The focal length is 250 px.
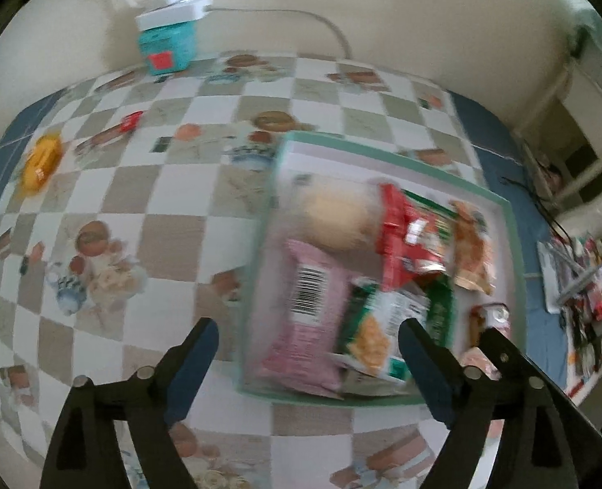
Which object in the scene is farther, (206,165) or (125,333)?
(206,165)

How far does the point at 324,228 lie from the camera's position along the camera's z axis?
187 mm

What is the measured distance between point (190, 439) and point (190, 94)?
394mm

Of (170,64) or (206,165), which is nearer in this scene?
(206,165)

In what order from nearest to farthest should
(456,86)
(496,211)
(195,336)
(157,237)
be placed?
(195,336) < (157,237) < (496,211) < (456,86)

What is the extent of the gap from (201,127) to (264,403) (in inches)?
11.43

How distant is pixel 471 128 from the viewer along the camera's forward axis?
340 millimetres

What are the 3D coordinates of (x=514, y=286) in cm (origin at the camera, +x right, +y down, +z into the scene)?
(25.3, 4.7, 21.7)

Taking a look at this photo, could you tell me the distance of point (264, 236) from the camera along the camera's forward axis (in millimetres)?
200

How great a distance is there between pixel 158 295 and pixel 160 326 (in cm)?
2.6

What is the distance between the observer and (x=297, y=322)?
0.512 ft

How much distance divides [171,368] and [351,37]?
491 millimetres

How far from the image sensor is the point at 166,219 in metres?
0.21

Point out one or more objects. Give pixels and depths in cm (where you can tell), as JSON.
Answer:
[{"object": "green-rimmed shallow box", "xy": [390, 158], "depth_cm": 24.2}, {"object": "pink packet", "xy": [303, 311], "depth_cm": 15.9}, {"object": "teal power strip", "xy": [168, 44]}, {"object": "small red packet", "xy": [129, 120], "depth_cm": 23.6}, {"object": "green-and-white cracker pack", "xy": [382, 328], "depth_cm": 14.5}, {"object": "orange snack", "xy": [40, 163]}]

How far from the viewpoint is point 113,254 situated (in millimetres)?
192

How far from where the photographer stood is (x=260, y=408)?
16.4cm

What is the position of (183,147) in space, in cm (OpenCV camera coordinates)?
(-13.0, -10.8, 24.4)

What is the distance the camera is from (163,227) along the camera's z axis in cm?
20.9
